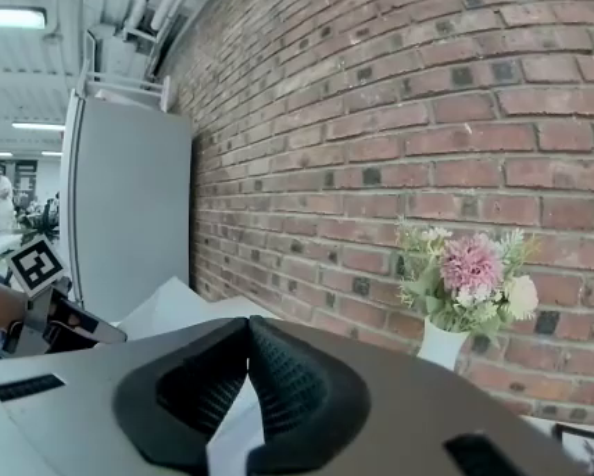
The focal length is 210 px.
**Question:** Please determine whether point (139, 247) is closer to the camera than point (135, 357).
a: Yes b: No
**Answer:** b

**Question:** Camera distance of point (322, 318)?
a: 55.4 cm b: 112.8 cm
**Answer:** a

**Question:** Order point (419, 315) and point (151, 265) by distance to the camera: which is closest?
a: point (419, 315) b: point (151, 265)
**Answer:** a

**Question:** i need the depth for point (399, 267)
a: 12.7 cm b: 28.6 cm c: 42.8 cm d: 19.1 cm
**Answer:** c

